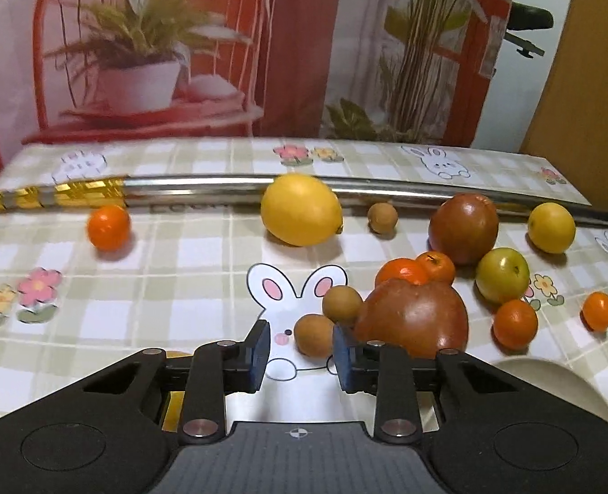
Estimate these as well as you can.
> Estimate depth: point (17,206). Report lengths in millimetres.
About 247 millimetres.
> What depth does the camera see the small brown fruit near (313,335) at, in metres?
About 0.187 metres.
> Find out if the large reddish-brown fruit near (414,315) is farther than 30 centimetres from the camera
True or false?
False.
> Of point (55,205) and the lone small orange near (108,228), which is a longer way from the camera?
Point (55,205).
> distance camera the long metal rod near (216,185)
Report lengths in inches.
About 10.8 inches.
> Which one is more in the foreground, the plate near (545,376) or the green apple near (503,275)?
The plate.
